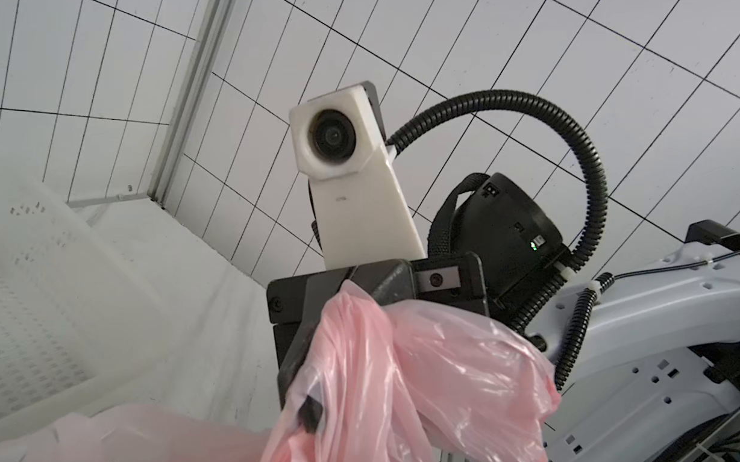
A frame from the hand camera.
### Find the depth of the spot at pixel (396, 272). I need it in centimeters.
16.9cm

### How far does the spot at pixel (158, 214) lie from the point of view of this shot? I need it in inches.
28.8in

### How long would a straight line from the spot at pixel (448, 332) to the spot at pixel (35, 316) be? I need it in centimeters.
48.2cm

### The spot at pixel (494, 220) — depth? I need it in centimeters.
25.2cm

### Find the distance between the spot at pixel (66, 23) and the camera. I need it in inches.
19.8in

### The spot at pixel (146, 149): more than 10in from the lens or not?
yes

